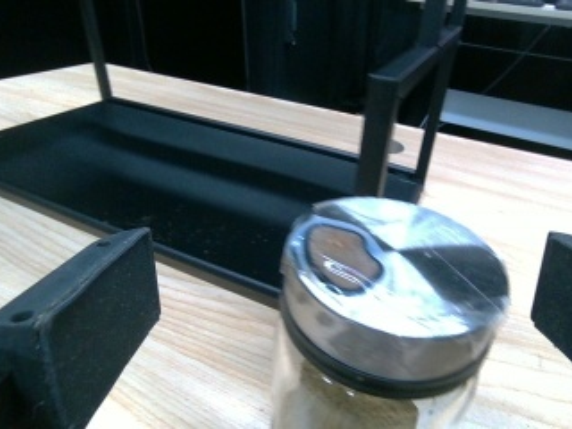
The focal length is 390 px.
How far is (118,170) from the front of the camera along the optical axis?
34.7 cm

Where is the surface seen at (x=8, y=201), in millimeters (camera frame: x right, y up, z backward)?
(-220, 11, -319)

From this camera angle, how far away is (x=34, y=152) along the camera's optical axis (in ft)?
1.210

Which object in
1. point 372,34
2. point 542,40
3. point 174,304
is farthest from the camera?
point 372,34

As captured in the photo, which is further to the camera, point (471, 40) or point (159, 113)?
point (471, 40)

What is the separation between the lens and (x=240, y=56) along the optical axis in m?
1.416

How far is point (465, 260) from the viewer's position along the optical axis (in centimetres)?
10.0

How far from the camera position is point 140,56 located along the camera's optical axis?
57.76 inches

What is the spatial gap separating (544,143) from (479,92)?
32.7cm

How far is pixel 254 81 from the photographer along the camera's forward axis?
5.000 ft

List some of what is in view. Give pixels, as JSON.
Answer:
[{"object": "silver-lidded jar", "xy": [390, 302]}]

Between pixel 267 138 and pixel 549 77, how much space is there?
4.755ft

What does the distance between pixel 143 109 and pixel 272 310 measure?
1.092ft

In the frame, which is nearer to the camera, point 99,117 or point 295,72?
point 99,117

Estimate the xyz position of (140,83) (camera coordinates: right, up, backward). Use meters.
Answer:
(-0.212, 0.192, -0.580)

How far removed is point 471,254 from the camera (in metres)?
0.102

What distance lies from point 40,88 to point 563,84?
160.6 cm

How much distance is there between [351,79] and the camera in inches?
82.78
